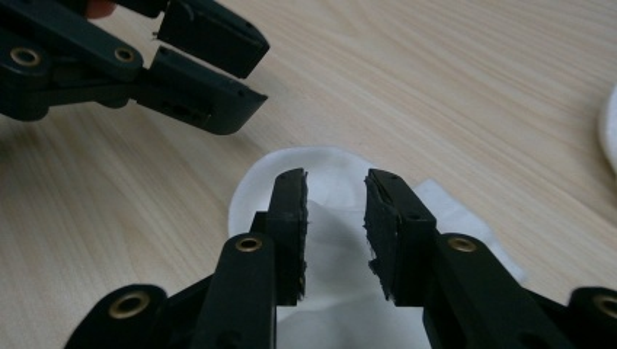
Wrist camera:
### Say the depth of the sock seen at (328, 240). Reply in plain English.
Estimated at 12.1 cm.

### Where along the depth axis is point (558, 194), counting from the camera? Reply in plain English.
It's 14.5 cm away.

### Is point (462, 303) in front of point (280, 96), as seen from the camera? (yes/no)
yes

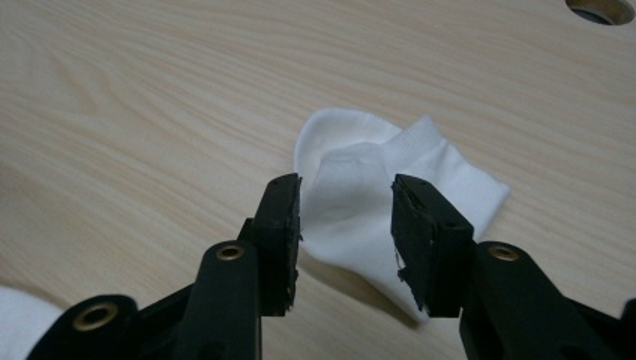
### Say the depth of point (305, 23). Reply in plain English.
Estimated at 24.2 cm.

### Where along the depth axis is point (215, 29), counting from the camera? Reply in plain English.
It's 23.9 cm away.

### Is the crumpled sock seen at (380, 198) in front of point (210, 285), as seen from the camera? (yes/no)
no

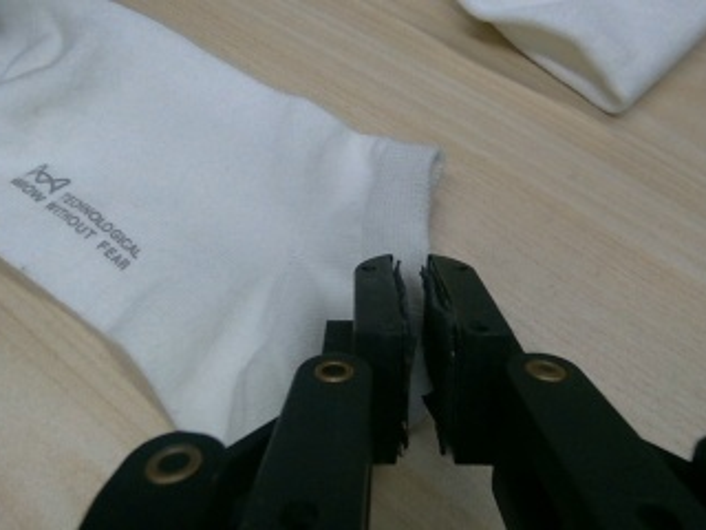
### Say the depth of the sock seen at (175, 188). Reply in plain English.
Estimated at 11.6 cm.

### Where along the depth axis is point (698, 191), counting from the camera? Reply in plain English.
It's 13.4 cm away.

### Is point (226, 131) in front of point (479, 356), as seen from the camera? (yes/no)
no

